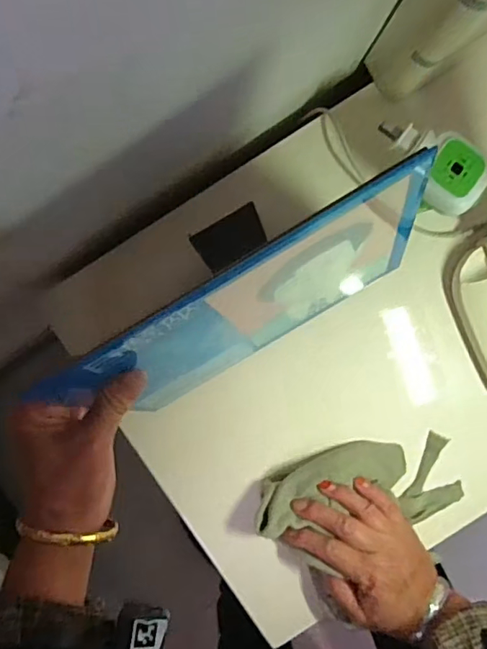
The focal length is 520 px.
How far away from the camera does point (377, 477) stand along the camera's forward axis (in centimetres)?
46.8

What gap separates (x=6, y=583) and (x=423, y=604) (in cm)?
33.4

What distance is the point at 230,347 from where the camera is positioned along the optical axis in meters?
0.385

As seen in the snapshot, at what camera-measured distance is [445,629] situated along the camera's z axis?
0.403 m

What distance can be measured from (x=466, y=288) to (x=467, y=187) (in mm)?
98

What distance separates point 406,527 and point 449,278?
0.743ft

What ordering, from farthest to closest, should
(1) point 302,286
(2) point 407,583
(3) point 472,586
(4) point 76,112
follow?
(3) point 472,586 > (4) point 76,112 > (2) point 407,583 > (1) point 302,286

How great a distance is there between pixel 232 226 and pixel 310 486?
23.8 cm

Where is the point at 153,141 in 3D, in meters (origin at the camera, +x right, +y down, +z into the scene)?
(-0.066, -0.134, 0.377)

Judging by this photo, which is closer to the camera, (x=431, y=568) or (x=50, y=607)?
(x=50, y=607)

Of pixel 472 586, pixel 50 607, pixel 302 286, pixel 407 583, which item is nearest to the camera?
pixel 50 607

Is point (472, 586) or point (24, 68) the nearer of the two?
point (24, 68)

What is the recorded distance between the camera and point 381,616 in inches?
16.90

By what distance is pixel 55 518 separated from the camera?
0.290m

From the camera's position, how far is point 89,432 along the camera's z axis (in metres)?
0.299

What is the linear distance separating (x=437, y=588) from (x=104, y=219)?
42.3cm

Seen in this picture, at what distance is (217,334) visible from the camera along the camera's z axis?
1.113 ft

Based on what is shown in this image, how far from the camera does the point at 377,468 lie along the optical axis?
1.534 ft

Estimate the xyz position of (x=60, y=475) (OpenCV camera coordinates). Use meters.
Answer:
(-0.104, 0.086, 0.292)

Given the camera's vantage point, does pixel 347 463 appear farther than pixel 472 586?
No

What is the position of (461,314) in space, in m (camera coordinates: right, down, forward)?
(0.192, -0.009, 0.455)

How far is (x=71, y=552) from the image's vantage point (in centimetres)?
29.7

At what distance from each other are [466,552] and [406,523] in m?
0.852
